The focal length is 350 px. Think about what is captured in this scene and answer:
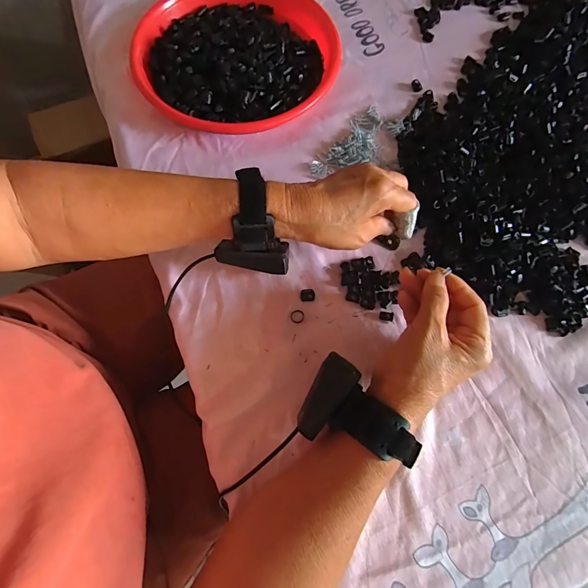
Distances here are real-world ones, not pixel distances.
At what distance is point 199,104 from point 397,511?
47.1 cm

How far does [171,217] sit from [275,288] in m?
0.13

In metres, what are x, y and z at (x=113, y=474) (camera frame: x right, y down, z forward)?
(-0.140, 0.140, 0.272)

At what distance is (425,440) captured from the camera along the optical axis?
0.33m

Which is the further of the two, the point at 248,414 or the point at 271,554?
the point at 248,414

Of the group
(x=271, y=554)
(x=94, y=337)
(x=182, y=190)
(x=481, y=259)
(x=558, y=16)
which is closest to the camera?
(x=271, y=554)

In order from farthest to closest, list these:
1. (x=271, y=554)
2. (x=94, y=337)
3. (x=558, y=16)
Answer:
1. (x=558, y=16)
2. (x=94, y=337)
3. (x=271, y=554)

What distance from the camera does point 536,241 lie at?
380mm

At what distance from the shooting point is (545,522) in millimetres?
306

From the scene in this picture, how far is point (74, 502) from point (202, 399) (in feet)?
0.41

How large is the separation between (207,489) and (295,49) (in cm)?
53.6

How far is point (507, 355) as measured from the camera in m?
0.35

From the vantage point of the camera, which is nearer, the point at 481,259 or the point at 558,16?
the point at 481,259

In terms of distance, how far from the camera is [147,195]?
282mm

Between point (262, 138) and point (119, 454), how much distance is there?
363 mm

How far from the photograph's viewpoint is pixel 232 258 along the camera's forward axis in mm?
344

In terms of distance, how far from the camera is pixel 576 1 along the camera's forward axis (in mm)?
486

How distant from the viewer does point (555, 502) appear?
1.021 ft

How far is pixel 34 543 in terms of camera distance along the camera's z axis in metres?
0.19

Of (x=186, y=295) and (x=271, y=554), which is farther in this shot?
(x=186, y=295)

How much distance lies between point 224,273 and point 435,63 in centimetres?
40.1

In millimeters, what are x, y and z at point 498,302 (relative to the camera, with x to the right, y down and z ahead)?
(211, 8, 362)

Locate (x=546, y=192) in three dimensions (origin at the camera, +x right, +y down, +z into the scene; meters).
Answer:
(0.275, -0.110, 0.382)
